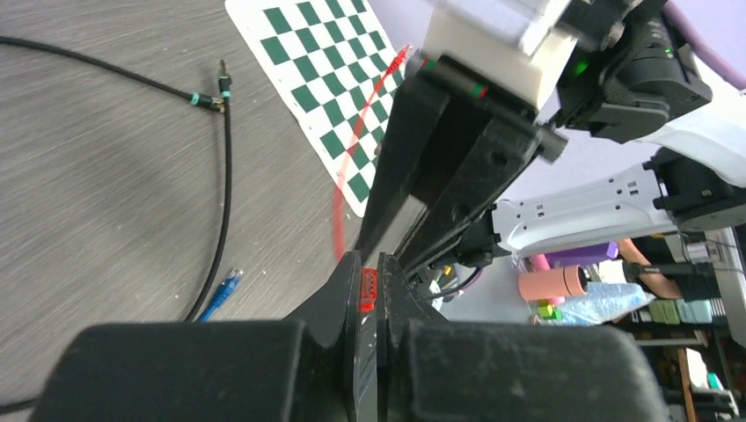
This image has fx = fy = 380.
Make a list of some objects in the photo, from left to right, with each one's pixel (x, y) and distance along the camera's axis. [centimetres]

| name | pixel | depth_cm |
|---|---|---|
| blue ethernet cable | [228, 287] | 37.7 |
| green white checkerboard | [325, 59] | 58.8 |
| pink bottle | [552, 284] | 84.4 |

